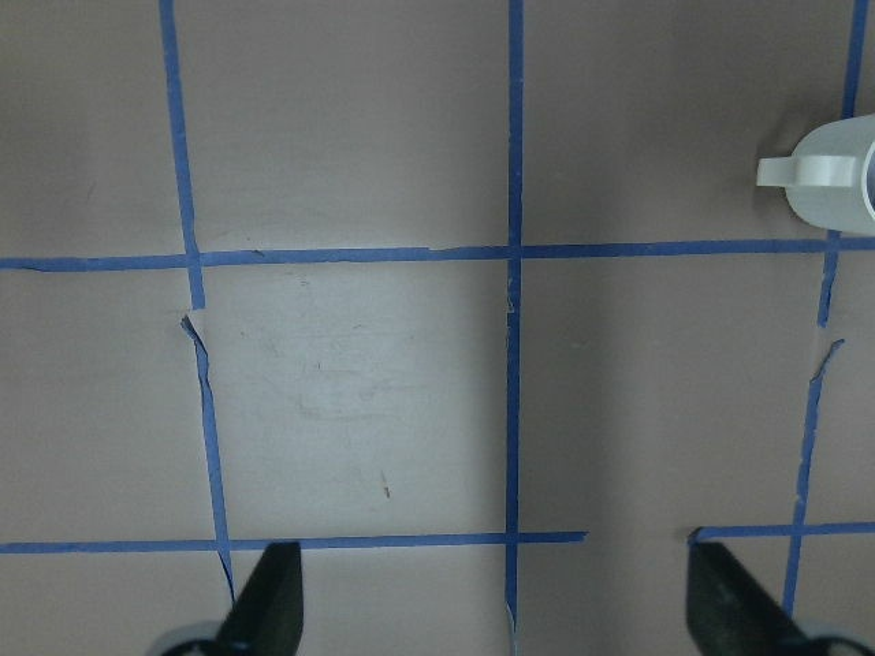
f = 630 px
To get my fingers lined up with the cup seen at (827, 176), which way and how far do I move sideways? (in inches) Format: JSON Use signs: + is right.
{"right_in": 9}
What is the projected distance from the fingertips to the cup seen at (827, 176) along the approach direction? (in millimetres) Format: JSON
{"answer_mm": 242}
